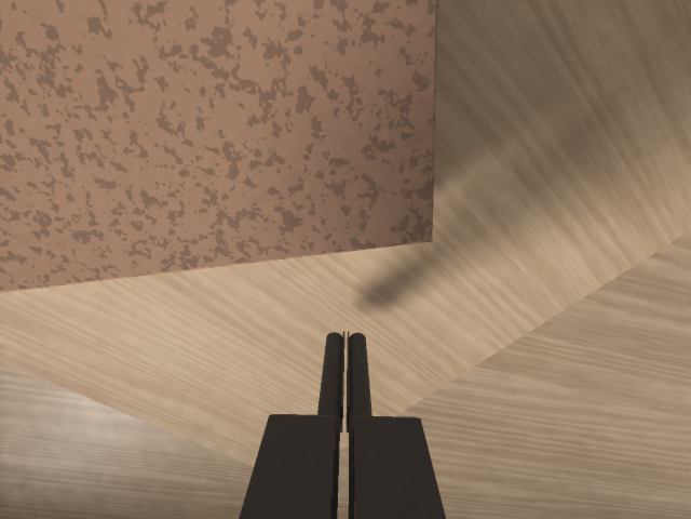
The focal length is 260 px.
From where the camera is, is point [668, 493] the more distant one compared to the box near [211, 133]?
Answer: Yes.
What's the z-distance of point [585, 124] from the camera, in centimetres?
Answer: It's 7.9 cm away.
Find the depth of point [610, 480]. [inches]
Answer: 6.9 in from the camera.
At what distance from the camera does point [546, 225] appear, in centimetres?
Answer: Its depth is about 9.3 cm.
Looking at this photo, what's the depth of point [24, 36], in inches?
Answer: Looks like 1.8 in.
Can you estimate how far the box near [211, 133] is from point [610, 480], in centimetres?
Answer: Approximately 30.3 cm.
